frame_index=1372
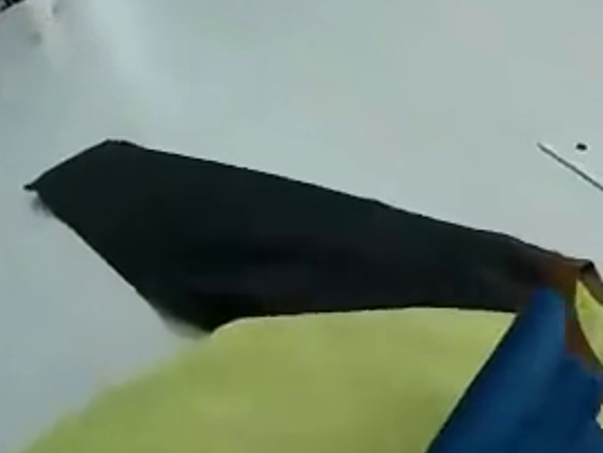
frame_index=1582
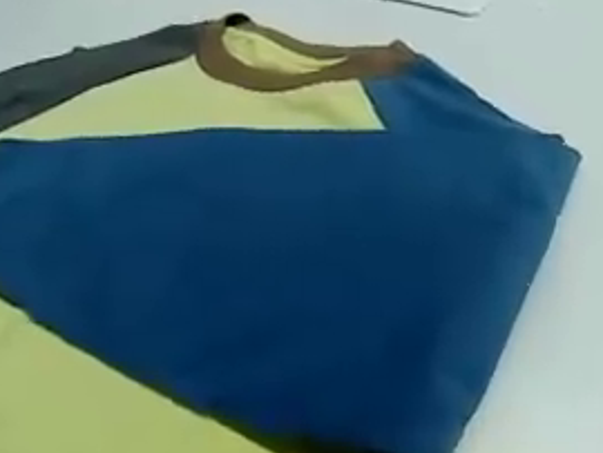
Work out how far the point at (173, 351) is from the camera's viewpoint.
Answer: 15.0 centimetres
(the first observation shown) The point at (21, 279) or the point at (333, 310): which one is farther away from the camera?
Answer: the point at (21, 279)
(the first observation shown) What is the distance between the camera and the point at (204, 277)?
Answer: 30.0 centimetres
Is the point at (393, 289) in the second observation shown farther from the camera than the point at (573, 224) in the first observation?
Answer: no
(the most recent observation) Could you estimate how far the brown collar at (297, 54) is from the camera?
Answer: 27.1 centimetres
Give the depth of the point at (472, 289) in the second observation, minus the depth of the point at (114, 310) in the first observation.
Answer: -16.0 centimetres
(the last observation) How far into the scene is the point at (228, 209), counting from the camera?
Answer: 17.9 centimetres
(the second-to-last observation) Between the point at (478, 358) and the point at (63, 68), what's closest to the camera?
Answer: the point at (478, 358)
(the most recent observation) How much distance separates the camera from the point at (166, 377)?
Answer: 14.6 centimetres
